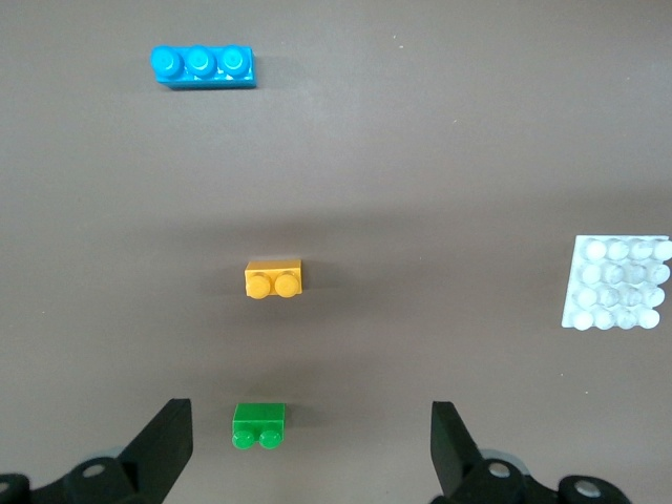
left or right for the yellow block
left
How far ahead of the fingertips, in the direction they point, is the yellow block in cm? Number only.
29.0
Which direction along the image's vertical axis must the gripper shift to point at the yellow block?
up
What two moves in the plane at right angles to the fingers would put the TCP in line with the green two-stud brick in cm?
9.1 to the left, 17.3 down
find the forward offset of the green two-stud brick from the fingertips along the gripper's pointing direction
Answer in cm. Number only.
32.5
